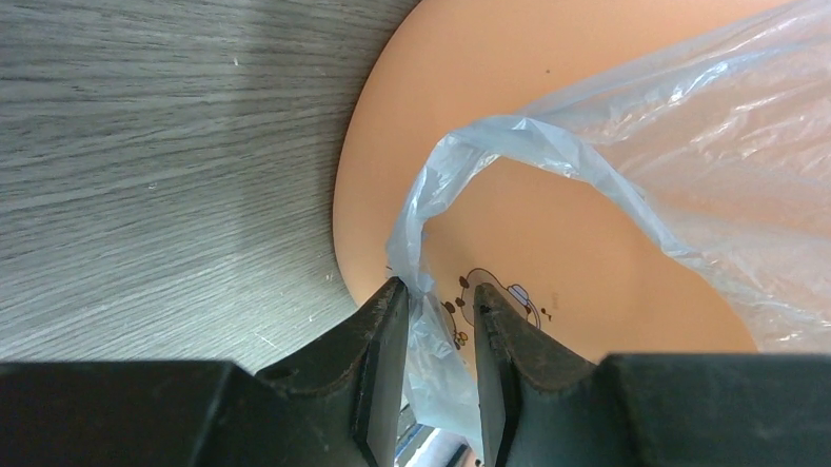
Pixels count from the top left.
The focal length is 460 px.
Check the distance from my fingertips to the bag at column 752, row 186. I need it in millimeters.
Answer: 92 millimeters
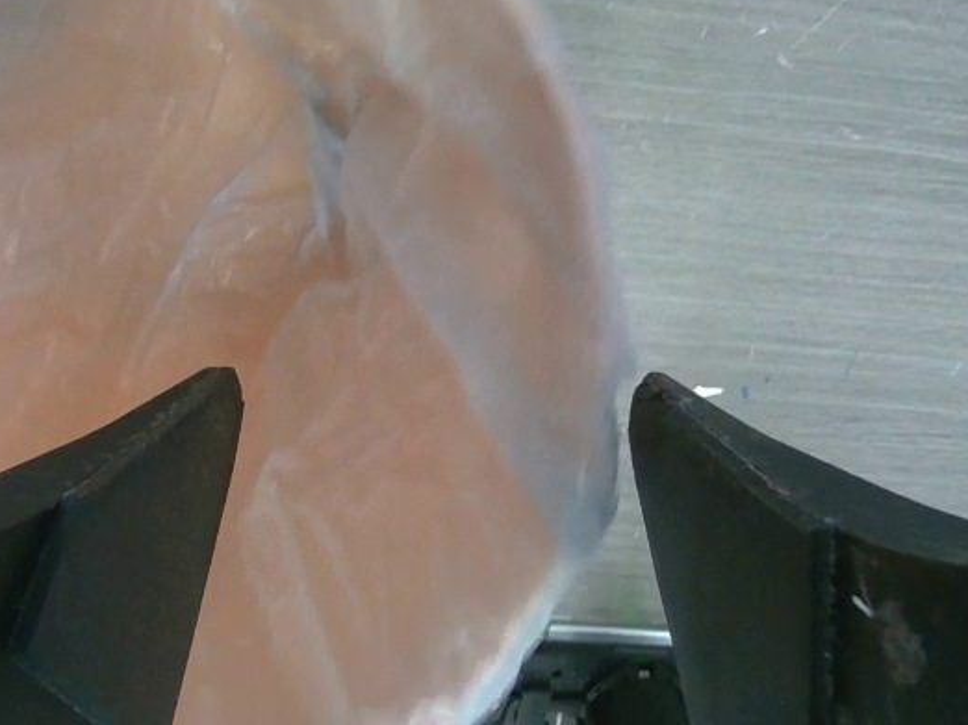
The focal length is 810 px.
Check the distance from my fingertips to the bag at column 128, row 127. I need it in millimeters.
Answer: 240 millimeters
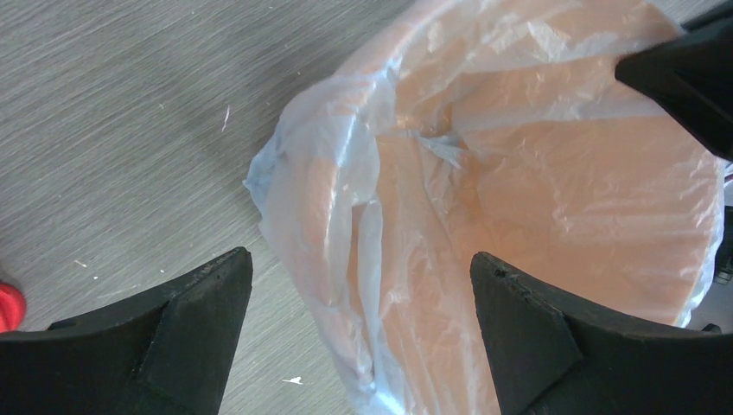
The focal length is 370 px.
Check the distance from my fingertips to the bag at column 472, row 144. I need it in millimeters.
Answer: 240 millimeters
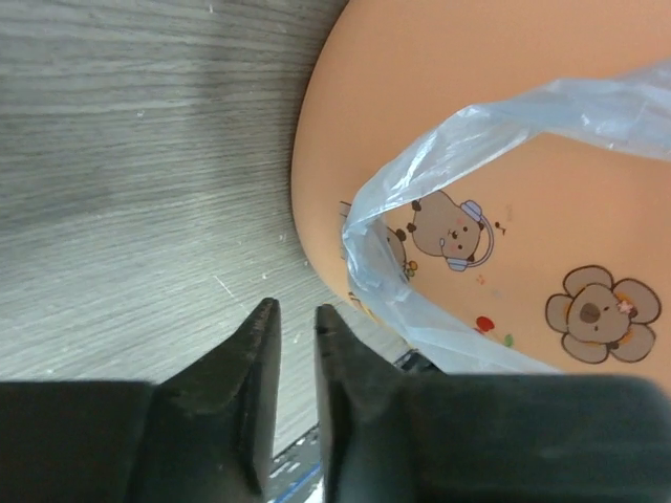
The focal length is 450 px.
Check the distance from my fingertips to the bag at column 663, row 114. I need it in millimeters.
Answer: 109 millimeters
